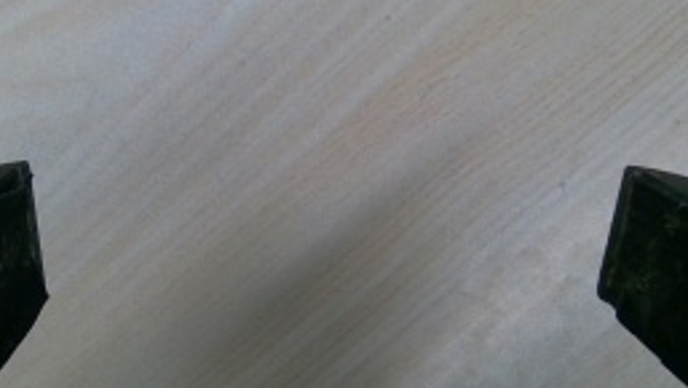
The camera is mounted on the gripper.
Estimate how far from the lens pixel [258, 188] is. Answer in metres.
Roughly 0.144 metres
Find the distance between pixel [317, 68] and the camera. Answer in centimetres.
Roughly 14.8 centimetres
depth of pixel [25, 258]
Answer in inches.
Roughly 3.3 inches
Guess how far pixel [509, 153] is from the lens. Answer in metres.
Roughly 0.152 metres
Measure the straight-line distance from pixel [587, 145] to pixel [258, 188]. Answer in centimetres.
Roughly 8.4 centimetres
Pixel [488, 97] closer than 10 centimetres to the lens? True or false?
False
